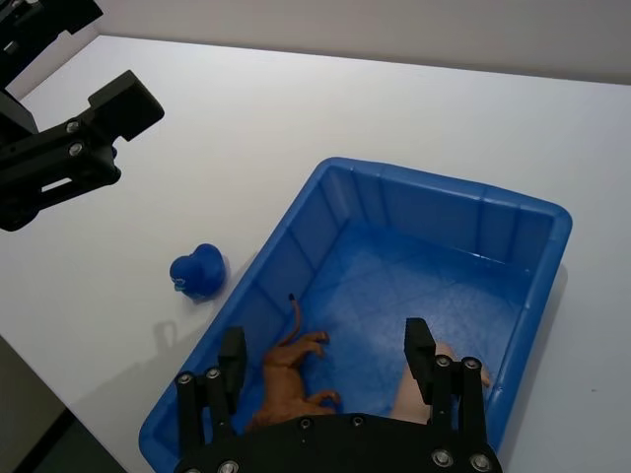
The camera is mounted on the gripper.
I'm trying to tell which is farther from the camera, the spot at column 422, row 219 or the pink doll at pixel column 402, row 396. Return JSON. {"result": "spot at column 422, row 219"}
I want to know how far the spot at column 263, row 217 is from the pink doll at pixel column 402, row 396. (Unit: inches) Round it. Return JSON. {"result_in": 9}
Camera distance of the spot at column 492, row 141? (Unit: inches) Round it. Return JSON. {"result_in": 15}
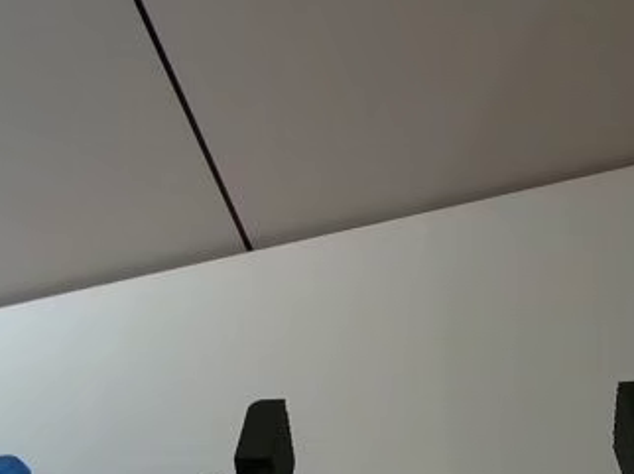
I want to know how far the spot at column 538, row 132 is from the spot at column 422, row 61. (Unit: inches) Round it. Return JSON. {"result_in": 4}
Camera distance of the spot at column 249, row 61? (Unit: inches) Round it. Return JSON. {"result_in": 19}
